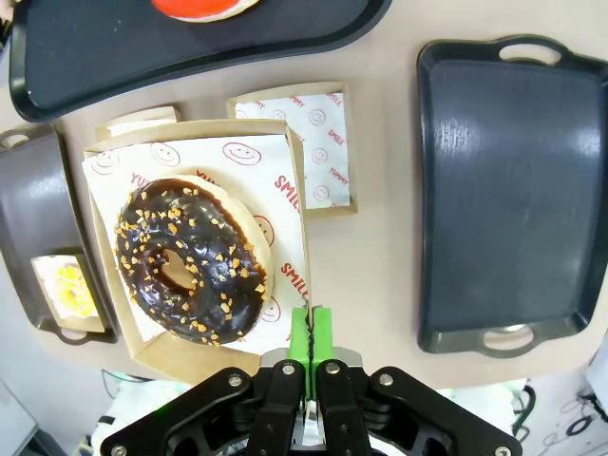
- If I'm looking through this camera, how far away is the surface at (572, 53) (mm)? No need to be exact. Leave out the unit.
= 268
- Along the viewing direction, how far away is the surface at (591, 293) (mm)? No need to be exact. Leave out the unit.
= 375
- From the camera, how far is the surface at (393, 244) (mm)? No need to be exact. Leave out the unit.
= 413
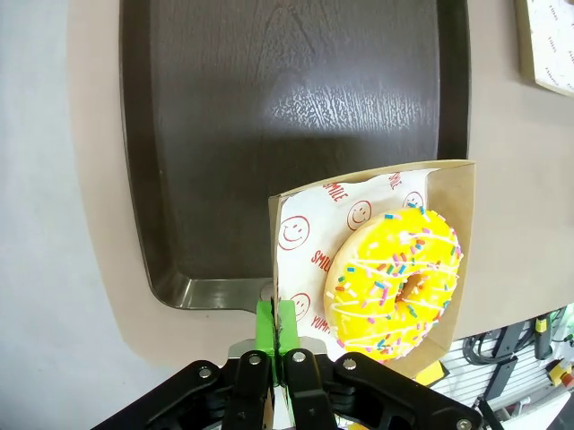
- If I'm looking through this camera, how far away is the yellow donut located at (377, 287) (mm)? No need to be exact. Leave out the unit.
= 154
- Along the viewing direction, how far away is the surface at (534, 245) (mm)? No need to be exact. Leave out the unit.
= 325
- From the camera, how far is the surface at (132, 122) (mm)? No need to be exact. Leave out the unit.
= 230
